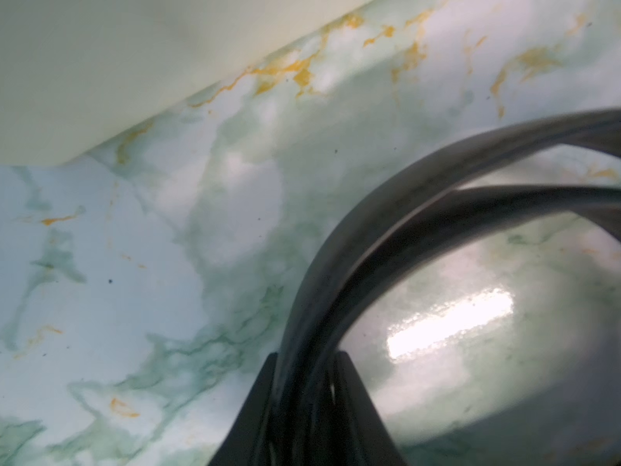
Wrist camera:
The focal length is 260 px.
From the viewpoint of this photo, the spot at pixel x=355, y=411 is 65 millimetres away.
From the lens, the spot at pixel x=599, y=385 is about 99 millimetres away.
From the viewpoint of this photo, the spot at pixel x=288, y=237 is 89 millimetres away.
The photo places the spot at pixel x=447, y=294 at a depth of 93 millimetres.
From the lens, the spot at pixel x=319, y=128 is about 83 millimetres away.
